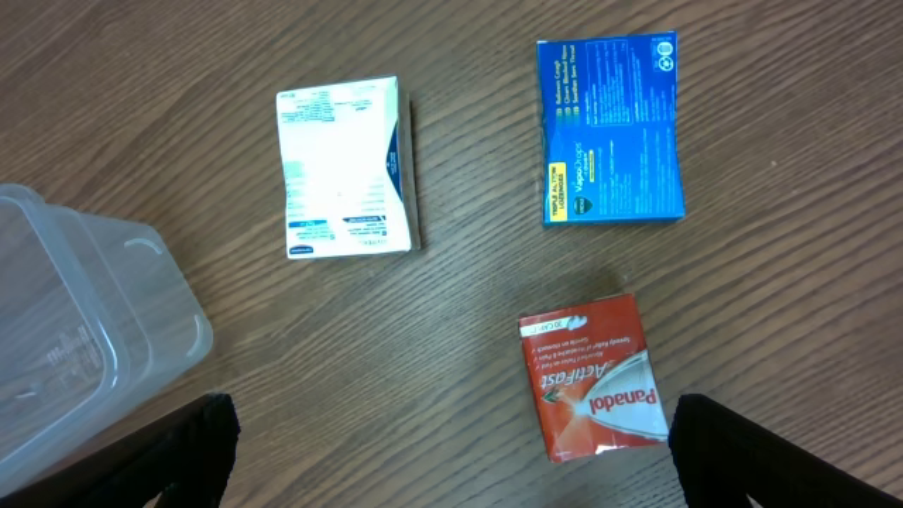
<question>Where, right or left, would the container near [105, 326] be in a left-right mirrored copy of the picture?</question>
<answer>Right.</answer>
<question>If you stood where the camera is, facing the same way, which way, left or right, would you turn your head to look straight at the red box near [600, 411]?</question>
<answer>Right.</answer>
